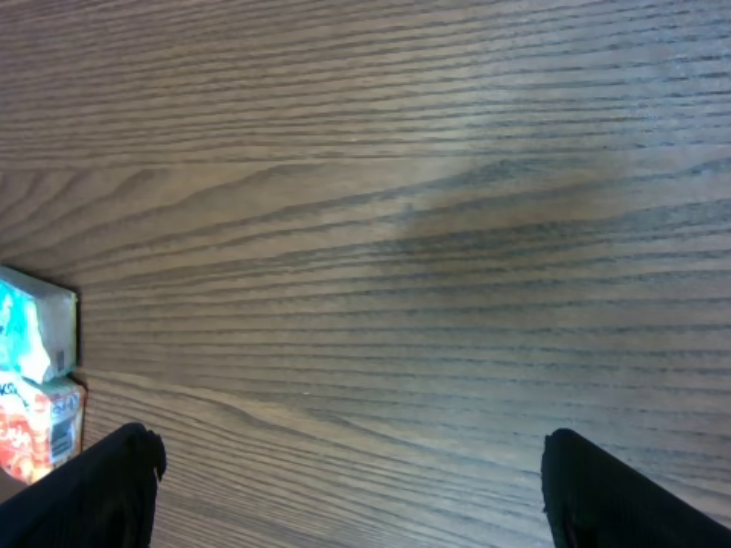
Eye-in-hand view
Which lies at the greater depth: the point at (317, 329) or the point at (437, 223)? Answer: the point at (317, 329)
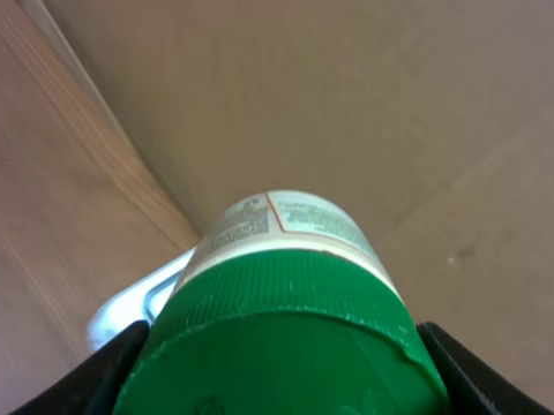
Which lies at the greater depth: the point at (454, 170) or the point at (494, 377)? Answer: the point at (454, 170)
